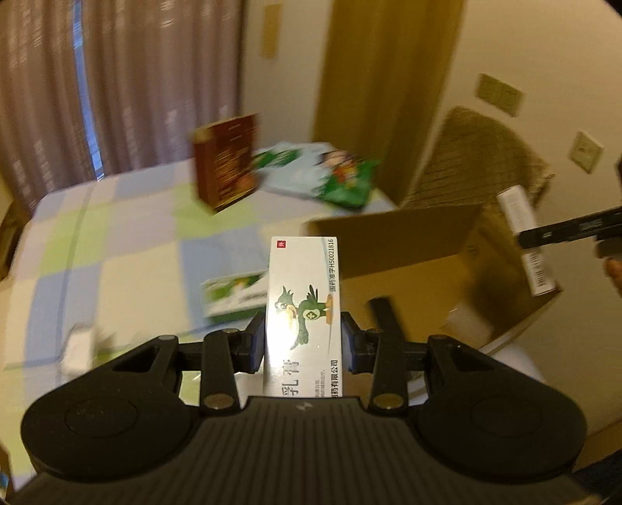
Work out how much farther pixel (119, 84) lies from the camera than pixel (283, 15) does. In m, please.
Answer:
About 0.283 m
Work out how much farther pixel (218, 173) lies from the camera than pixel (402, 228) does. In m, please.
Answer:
About 0.070 m
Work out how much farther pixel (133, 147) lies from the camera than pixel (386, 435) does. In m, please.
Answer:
About 1.215 m
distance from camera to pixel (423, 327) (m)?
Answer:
About 0.391 m
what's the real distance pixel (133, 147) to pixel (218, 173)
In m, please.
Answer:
About 1.165 m
